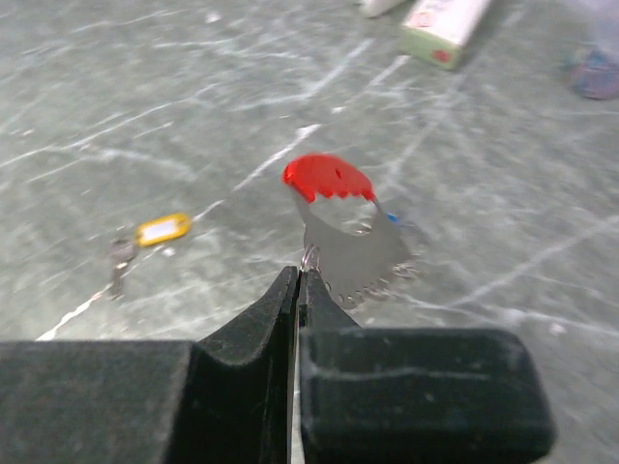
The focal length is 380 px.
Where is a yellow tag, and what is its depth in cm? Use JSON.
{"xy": [168, 227], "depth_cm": 33.0}
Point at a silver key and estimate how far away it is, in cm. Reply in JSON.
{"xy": [123, 251], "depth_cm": 32.9}
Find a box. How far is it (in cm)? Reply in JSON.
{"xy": [439, 28], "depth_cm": 33.8}
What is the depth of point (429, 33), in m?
0.338
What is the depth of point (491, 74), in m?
0.360
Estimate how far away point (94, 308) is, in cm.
31.5
